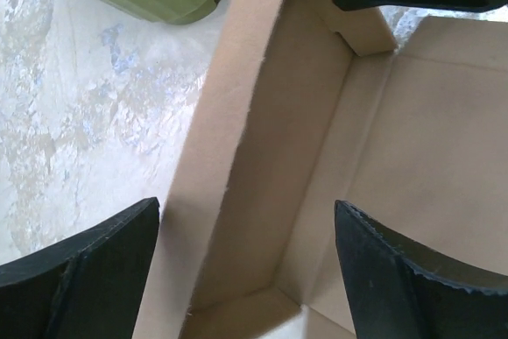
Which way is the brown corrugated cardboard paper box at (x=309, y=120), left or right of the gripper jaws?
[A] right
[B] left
A
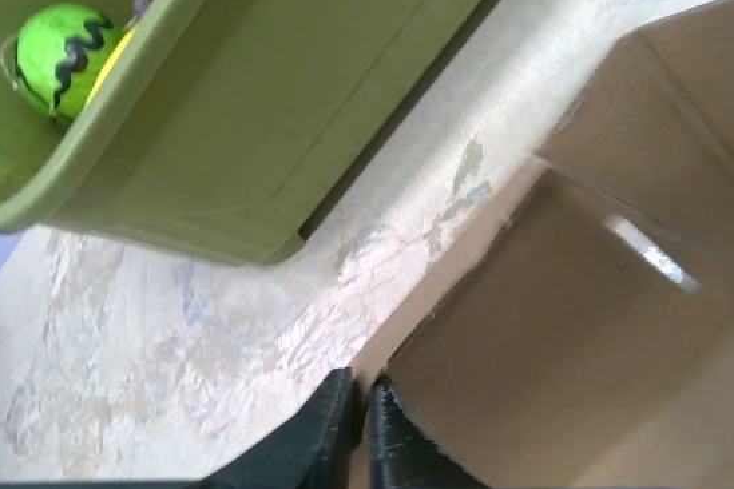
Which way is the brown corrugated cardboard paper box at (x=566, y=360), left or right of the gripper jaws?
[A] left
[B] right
B
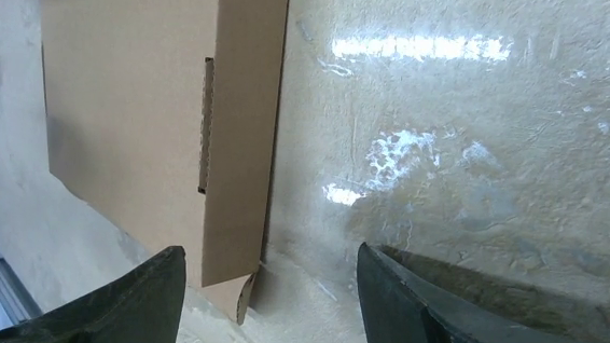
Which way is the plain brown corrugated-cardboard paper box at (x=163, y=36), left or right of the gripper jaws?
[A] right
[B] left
B
